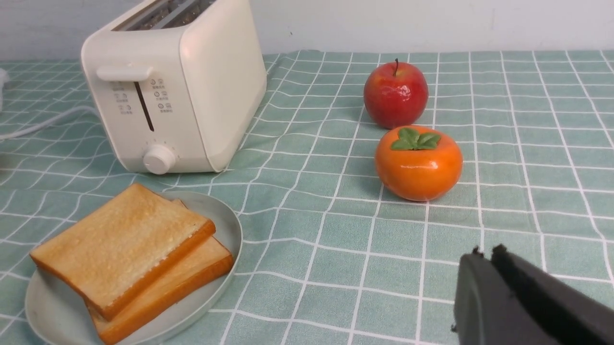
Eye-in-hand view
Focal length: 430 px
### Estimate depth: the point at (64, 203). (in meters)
0.532 meters.

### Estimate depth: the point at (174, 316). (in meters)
0.368 meters.

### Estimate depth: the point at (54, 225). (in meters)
0.499 meters.

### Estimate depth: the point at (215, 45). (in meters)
0.478 meters.

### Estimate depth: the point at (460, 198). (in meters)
0.448 meters.

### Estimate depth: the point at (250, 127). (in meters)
0.622 meters.

